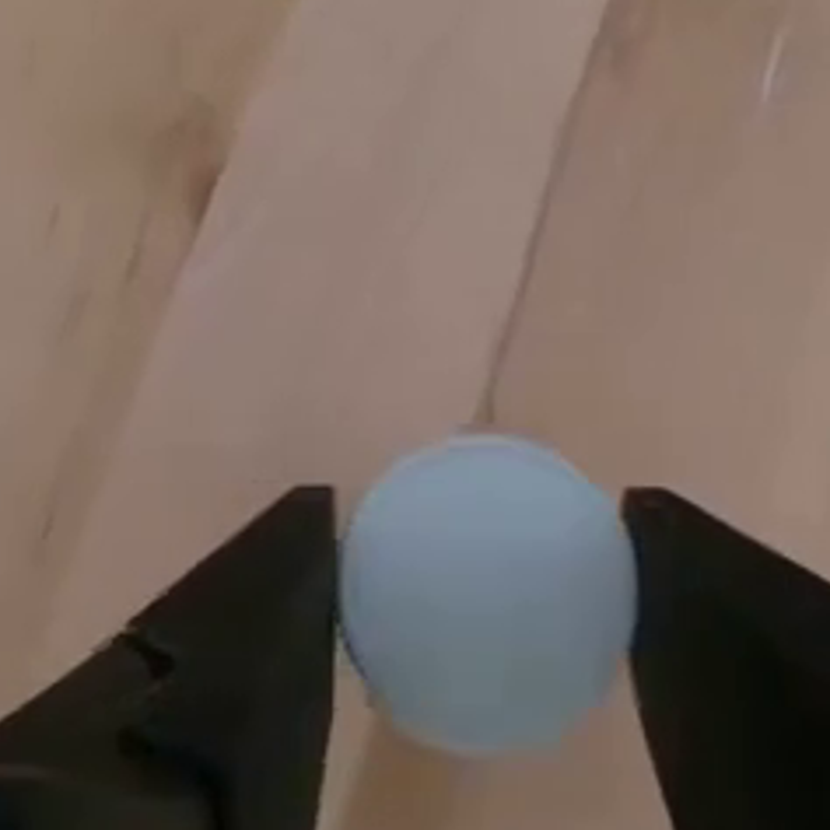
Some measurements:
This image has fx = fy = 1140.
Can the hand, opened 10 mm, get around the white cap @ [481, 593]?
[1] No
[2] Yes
[1]
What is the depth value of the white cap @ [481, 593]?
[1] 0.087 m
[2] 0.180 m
[1]
